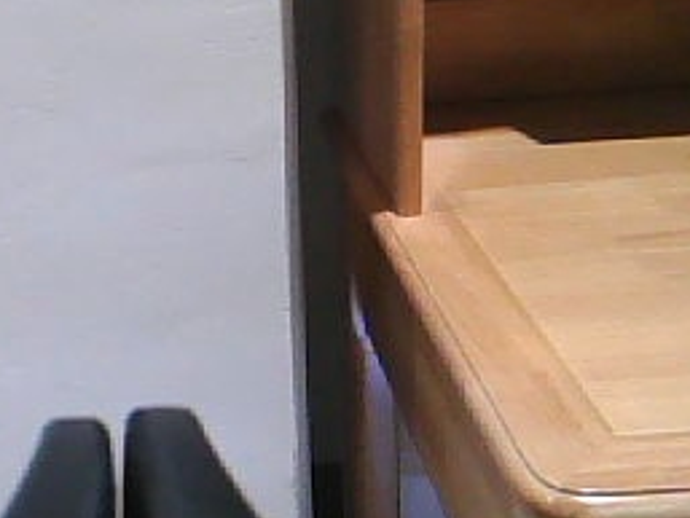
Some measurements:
[request] Compute the depth of the surface at column 9, row 320 in camera coordinates. (Unit: centimetres)
[reply] About 80 cm.
[request] Compute the depth of the surface at column 328, row 28 in camera coordinates. (Unit: centimetres)
[reply] About 97 cm.
[request] Compute the depth of the surface at column 559, row 154 in camera coordinates. (Unit: centimetres)
[reply] About 92 cm.
[request] Compute the depth of the surface at column 127, row 304 in camera coordinates. (Unit: centimetres)
[reply] About 81 cm.
[request] Compute the depth of the surface at column 567, row 326 in camera coordinates. (Unit: centimetres)
[reply] About 67 cm.
[request] Compute the depth of the surface at column 396, row 454 in camera coordinates. (Unit: centimetres)
[reply] About 91 cm.
[request] How far does the camera sit from the surface at column 103, row 379 in centimetres?
[reply] About 83 cm.
